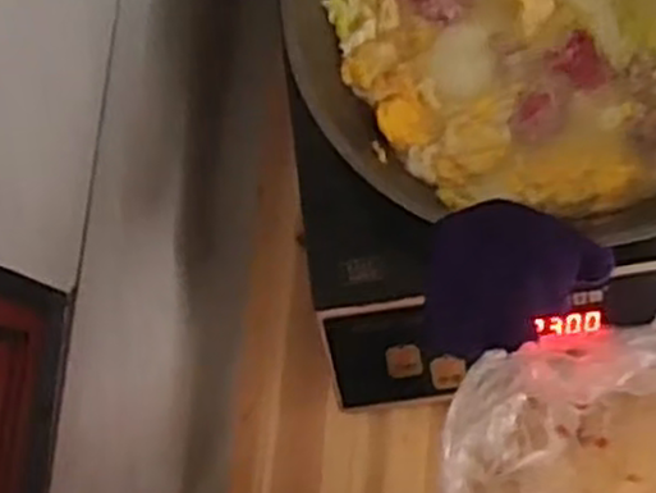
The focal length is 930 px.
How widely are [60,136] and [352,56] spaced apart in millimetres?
203

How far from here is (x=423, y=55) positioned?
61.6 cm

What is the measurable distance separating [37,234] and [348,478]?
1.034 ft

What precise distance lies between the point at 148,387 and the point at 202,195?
181 millimetres

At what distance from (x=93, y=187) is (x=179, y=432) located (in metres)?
0.237

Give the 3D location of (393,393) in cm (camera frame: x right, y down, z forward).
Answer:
(4.7, 10.6, 65.8)

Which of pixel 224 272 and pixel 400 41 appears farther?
pixel 224 272

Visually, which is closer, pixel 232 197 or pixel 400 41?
pixel 400 41

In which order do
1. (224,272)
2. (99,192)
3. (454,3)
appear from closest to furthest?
1. (99,192)
2. (454,3)
3. (224,272)

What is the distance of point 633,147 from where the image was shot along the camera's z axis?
1.899ft

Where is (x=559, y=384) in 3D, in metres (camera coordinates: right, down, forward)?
(0.151, 0.090, 0.591)

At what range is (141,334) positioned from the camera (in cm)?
62.4

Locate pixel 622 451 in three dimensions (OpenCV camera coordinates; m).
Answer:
(0.216, 0.150, 0.662)

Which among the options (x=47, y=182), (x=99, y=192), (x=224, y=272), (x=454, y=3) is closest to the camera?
(x=47, y=182)

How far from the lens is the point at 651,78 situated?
589 millimetres

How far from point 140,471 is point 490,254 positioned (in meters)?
0.292

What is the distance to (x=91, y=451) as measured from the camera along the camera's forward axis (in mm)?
562

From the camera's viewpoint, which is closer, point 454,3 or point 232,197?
point 454,3

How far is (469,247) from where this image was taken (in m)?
0.523

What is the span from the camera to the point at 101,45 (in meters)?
0.557

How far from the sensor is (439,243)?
0.525m

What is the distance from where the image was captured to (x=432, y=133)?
604 millimetres
